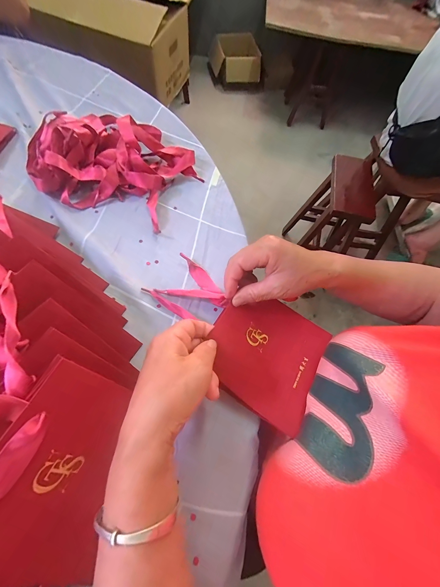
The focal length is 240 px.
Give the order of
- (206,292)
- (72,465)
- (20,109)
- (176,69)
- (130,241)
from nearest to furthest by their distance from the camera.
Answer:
1. (72,465)
2. (206,292)
3. (130,241)
4. (20,109)
5. (176,69)

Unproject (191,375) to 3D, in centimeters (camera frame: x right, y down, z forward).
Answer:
(-2.2, 6.4, 19.1)

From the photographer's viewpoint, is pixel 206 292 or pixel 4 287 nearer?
pixel 4 287

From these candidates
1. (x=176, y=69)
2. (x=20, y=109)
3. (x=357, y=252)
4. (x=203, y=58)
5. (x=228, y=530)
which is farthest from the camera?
(x=203, y=58)

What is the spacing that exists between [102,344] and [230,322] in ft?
0.45

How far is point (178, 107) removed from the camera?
2240 millimetres

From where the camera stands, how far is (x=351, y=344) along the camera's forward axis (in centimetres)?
25.6

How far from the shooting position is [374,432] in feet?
0.61

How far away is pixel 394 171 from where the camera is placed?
0.92 meters

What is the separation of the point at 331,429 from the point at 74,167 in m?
0.48

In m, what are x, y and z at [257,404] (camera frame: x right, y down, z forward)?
(0.040, 0.117, 0.256)

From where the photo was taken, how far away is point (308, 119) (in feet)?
6.50

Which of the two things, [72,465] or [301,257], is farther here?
[301,257]

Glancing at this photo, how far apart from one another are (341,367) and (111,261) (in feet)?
1.01

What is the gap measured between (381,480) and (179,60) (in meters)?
1.52

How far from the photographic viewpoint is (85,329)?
9.43 inches

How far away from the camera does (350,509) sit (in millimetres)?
164

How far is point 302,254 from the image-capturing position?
265 mm

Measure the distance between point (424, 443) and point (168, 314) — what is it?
260 mm

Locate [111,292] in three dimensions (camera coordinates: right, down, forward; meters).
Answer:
(-0.141, -0.002, 0.318)

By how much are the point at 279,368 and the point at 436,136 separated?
0.98 meters

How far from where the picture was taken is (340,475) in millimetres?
182
